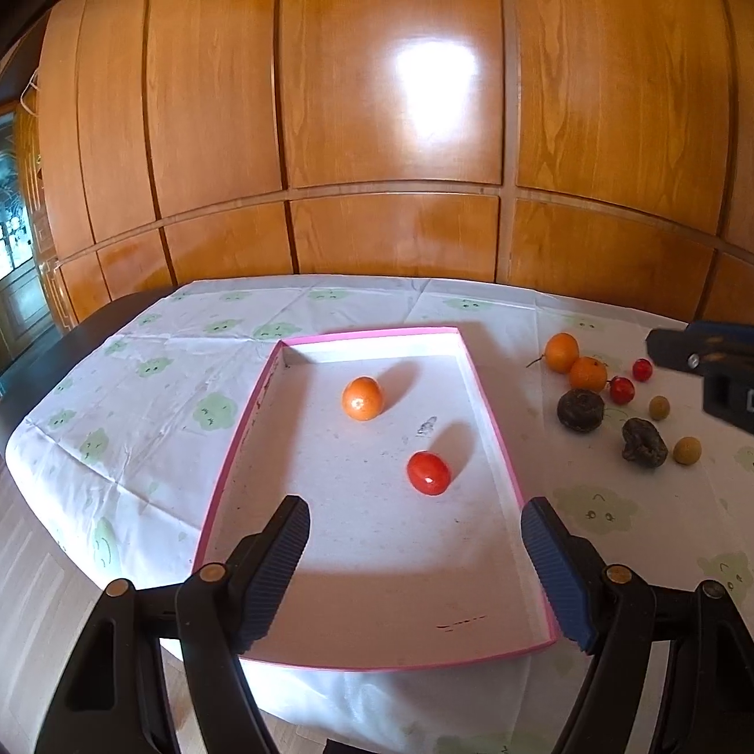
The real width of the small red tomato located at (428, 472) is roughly 3.0cm.
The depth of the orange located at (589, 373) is 30.8cm.
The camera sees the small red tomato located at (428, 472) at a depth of 22.0cm.
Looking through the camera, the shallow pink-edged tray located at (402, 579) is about 18.5cm away.
